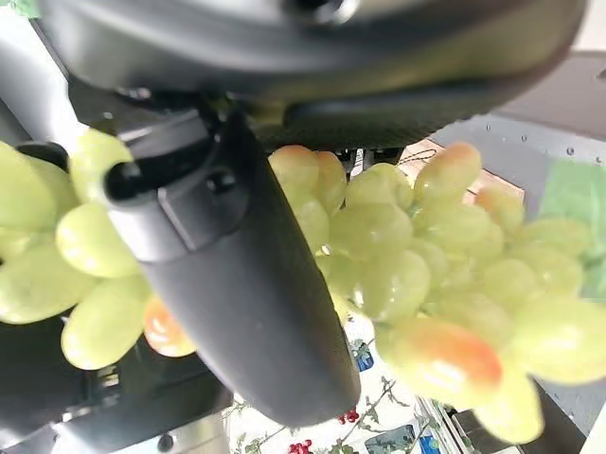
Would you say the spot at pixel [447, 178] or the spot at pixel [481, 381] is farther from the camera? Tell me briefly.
The spot at pixel [447, 178] sits farther back.
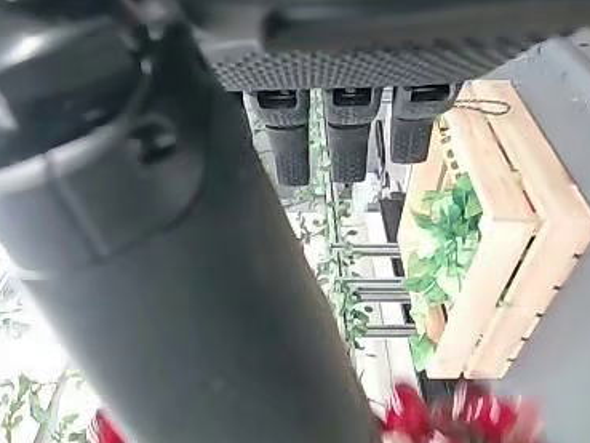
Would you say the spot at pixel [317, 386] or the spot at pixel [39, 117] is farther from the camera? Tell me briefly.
The spot at pixel [317, 386] sits farther back.
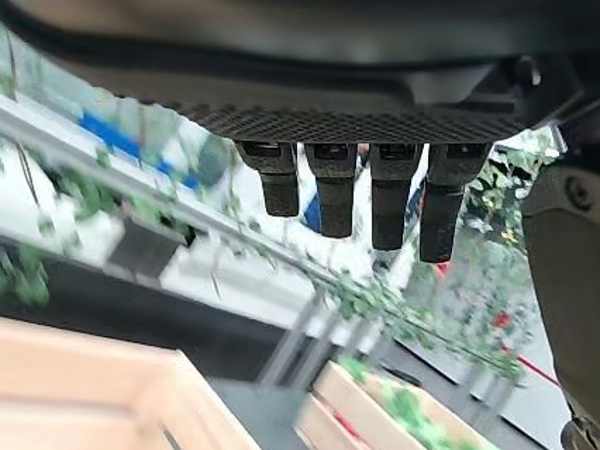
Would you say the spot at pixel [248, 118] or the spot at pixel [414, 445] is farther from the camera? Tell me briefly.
The spot at pixel [414, 445] sits farther back.
